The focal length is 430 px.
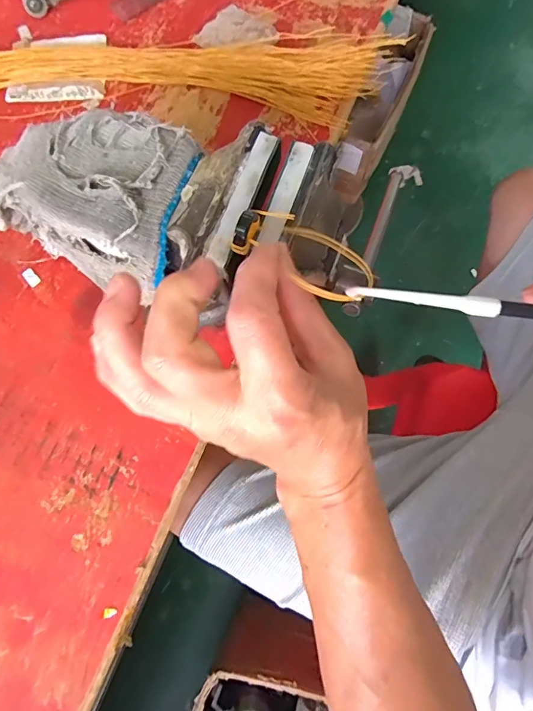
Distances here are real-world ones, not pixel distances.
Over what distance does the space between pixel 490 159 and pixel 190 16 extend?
1.140 m

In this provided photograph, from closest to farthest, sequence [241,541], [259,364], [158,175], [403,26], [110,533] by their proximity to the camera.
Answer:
[259,364] < [158,175] < [110,533] < [241,541] < [403,26]

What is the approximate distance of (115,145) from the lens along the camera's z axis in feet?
0.823

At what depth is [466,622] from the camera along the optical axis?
1.150ft

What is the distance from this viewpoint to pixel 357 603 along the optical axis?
23.1 centimetres

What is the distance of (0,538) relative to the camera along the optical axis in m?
0.320

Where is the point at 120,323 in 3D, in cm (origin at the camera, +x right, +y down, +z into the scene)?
(-5.7, -1.3, 17.2)

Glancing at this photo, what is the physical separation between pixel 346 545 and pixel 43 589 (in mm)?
222

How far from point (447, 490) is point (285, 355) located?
12.07 inches

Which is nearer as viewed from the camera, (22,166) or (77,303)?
(22,166)

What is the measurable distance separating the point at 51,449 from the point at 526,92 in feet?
5.433

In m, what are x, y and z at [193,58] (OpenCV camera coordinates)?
(-0.067, -0.271, 0.383)

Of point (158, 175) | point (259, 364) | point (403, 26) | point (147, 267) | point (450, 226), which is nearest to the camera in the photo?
point (259, 364)

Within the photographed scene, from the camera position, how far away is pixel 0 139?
389mm

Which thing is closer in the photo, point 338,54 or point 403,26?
point 338,54

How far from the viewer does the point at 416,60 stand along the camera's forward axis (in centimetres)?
75.9

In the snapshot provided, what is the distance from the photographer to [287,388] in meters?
0.171

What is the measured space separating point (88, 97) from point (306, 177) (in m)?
0.285

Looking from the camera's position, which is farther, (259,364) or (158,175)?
(158,175)

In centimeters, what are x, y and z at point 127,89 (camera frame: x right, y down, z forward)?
(-12.9, -24.7, 39.2)

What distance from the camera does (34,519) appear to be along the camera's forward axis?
1.051ft

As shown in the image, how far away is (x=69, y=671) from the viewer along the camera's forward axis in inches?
11.94

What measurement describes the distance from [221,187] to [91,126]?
0.306 ft
